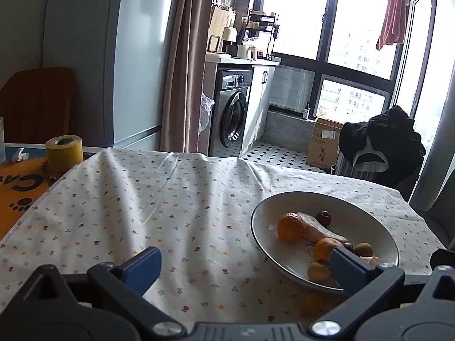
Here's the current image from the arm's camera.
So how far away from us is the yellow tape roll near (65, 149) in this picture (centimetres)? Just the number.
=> 42.9
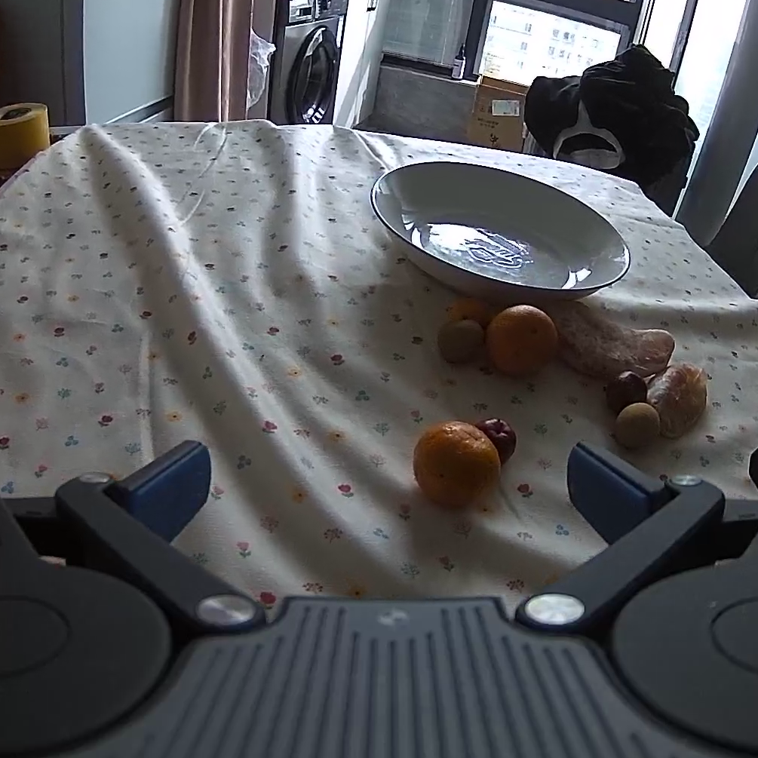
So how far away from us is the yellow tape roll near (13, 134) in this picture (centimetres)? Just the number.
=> 45.5
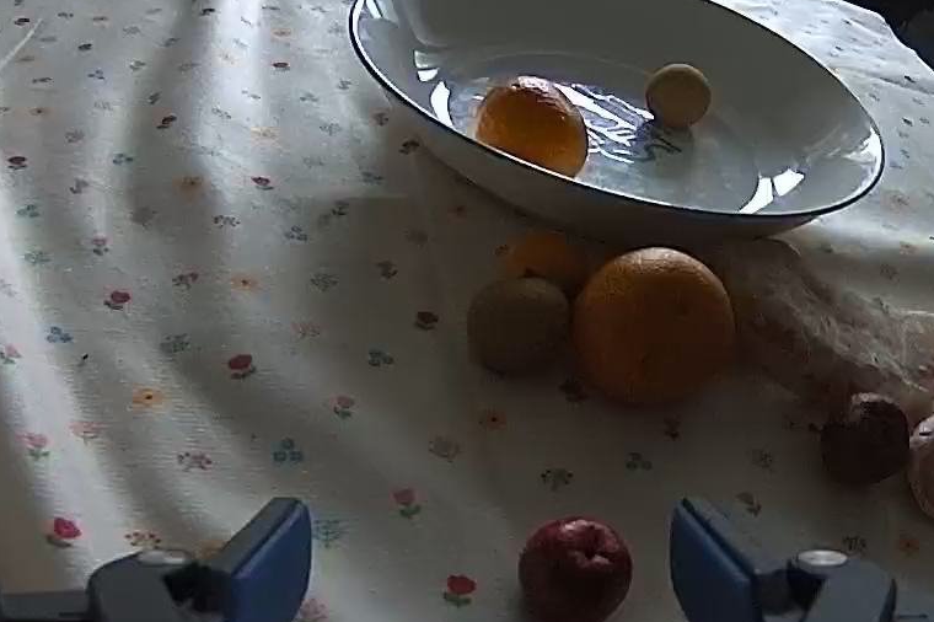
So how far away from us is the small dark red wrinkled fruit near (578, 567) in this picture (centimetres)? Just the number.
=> 18.5
